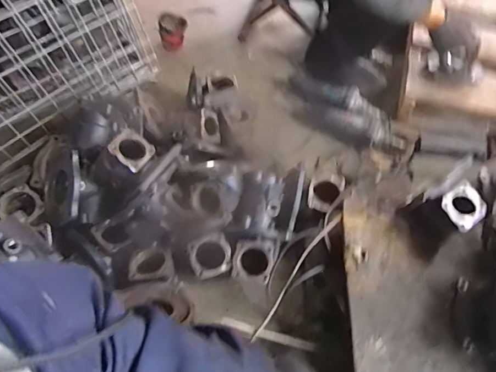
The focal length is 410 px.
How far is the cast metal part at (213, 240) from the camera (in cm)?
83.5
